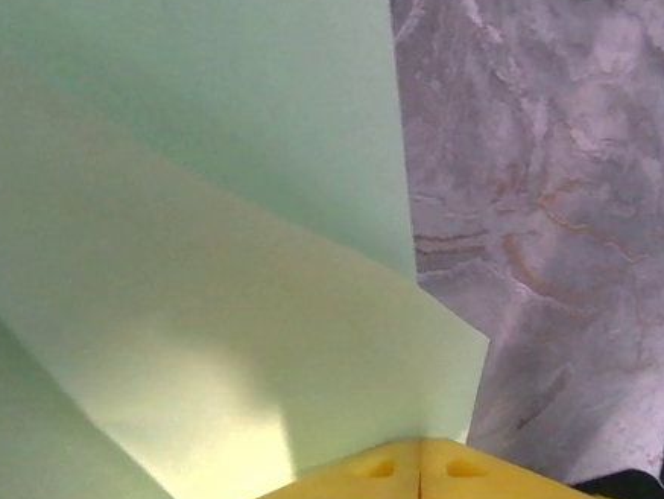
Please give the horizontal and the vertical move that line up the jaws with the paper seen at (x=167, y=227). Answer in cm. left 3.2 cm, up 4.1 cm
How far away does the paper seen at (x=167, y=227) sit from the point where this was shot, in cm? approx. 7.5 cm
